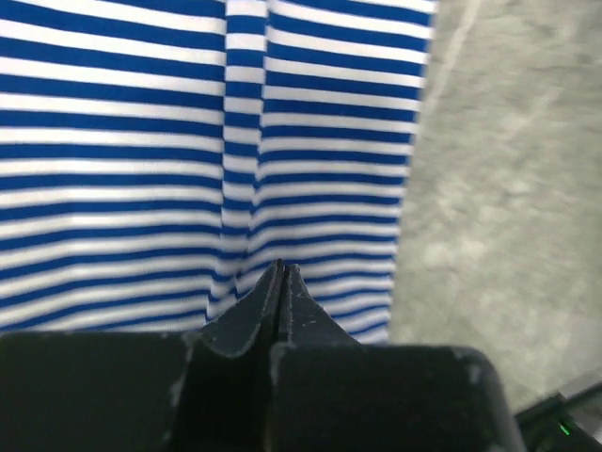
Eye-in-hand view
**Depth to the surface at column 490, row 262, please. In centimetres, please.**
The depth is 23.7 centimetres.

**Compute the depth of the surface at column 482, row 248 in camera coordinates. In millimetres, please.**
229 millimetres or so.

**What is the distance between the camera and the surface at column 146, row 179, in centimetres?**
The depth is 13.3 centimetres.

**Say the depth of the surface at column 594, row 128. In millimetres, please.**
Around 237 millimetres.

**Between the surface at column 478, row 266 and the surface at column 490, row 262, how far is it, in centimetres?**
1.1 centimetres

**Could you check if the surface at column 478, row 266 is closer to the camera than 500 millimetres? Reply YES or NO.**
YES.

